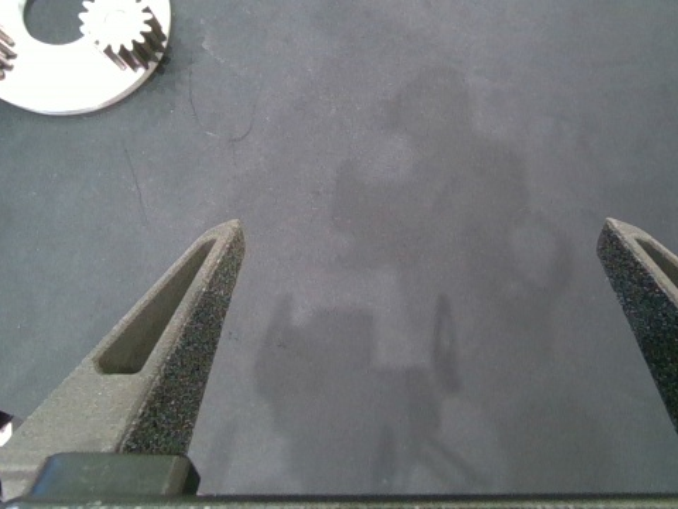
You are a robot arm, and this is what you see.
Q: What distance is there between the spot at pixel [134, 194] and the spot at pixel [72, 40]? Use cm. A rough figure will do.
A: Approximately 11 centimetres.
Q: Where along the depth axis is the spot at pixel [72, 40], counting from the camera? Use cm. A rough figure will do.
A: It's about 32 centimetres away.
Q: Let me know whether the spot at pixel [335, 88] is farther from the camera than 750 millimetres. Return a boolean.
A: false
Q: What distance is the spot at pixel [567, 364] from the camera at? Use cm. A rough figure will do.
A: The camera is 30 centimetres from the spot at pixel [567, 364].
